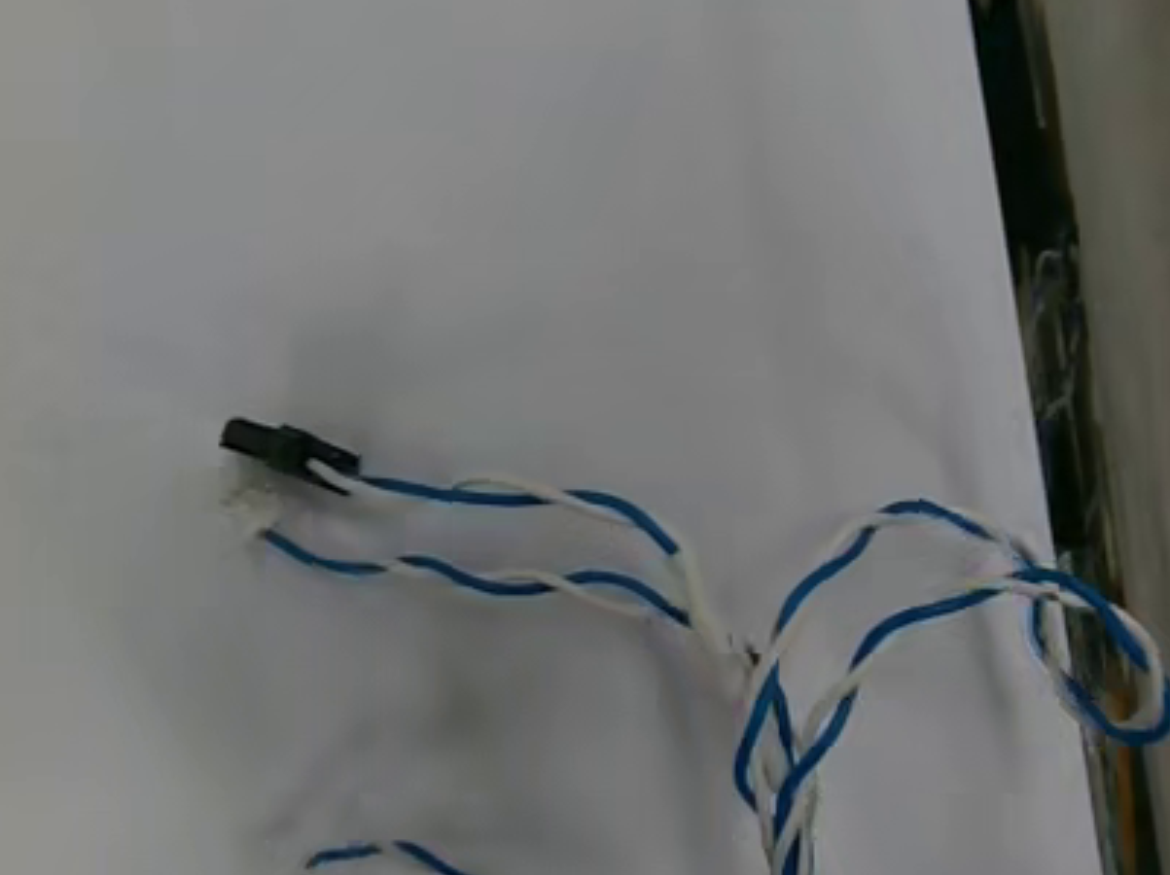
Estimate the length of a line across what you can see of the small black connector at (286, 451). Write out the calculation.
Actual size ≈ 1.4 cm
Opposite edges: (223, 430), (358, 475)
Size in the image = √((358 - 223)² + (475 - 430)²) = 142 px
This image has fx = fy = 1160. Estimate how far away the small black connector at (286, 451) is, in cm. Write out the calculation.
Depth = focal length · actual size / size in the image = 1160 · 1.4 / 142 = 11.4 cm
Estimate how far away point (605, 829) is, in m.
0.127
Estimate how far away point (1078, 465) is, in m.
0.116
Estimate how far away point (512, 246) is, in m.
0.115
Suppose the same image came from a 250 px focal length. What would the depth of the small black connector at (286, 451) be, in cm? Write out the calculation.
Depth = focal length · actual size / size in the image = 250 · 1.4 / 142 = 2.5 cm
